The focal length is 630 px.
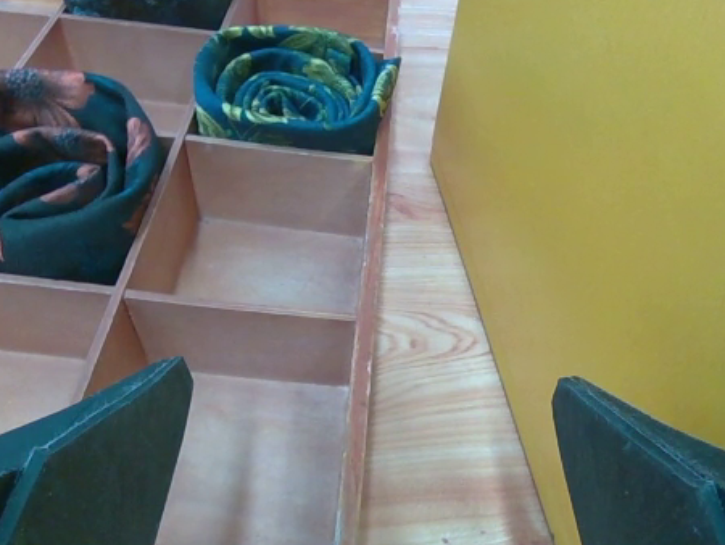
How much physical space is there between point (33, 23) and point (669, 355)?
1.090ft

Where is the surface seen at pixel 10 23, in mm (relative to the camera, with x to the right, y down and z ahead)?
(-179, -126, 326)

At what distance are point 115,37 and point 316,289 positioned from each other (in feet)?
0.564

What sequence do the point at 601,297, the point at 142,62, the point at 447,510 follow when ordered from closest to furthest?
1. the point at 601,297
2. the point at 447,510
3. the point at 142,62

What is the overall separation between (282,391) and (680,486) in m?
0.178

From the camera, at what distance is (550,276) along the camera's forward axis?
0.207 meters

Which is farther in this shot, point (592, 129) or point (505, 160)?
point (505, 160)

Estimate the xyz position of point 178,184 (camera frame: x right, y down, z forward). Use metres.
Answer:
(-0.077, -0.036, 0.266)

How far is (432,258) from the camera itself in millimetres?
300

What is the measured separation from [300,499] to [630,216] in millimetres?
144

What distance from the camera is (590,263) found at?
0.591 ft

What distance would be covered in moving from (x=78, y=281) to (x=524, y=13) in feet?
0.587

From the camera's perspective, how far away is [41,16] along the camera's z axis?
32.3 cm

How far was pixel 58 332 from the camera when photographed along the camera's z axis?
23.5 centimetres

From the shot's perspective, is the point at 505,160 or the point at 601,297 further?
the point at 505,160

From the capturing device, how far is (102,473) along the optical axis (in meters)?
0.102

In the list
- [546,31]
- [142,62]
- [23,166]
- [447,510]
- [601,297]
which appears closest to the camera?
[601,297]

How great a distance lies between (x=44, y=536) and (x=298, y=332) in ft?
0.471

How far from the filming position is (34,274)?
217 mm

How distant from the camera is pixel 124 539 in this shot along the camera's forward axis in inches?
4.39

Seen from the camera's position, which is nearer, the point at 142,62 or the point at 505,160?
the point at 505,160

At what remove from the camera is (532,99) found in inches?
8.34

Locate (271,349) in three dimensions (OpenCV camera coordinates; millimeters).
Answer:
(-34, 29, 234)
